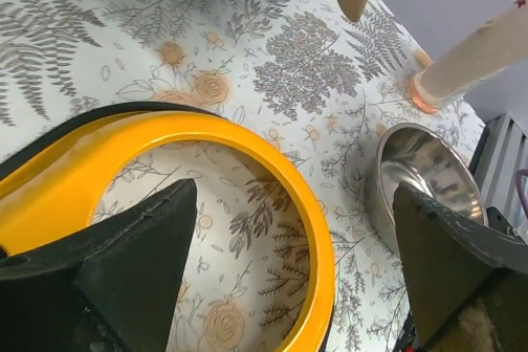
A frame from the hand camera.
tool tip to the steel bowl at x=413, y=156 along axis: 0.165 metres
